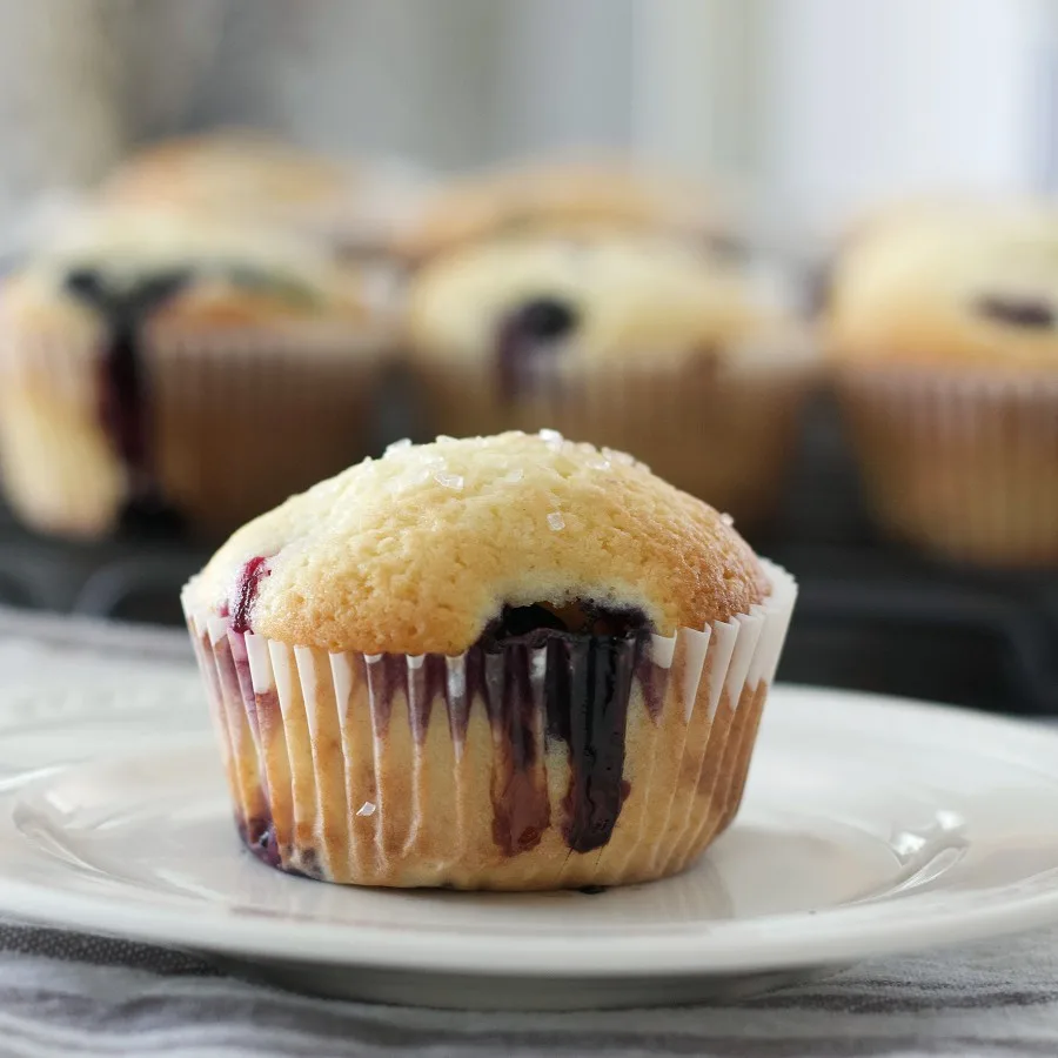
* **farther of the pleated cupcake liner at pixel 490,751 and the blurred muffin in background at pixel 617,356:** The blurred muffin in background.
* **the blueberry muffin at pixel 489,668 width, estimated:** 6.0 centimeters.
* **longest extent of the blurred muffin in background at pixel 617,356:** 7.9 centimeters.
* **depth at the blueberry muffin at pixel 489,668:** 26.9 centimeters.
